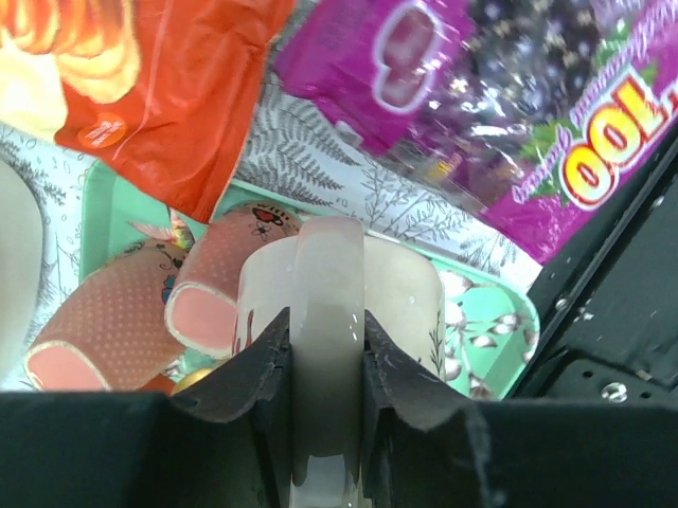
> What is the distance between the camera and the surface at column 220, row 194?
About 0.268 meters
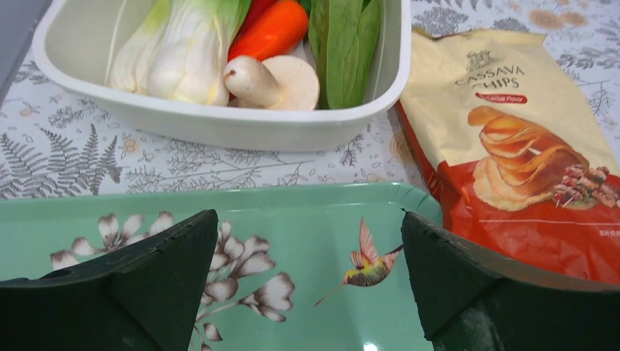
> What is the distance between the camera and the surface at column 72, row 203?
About 0.238 meters
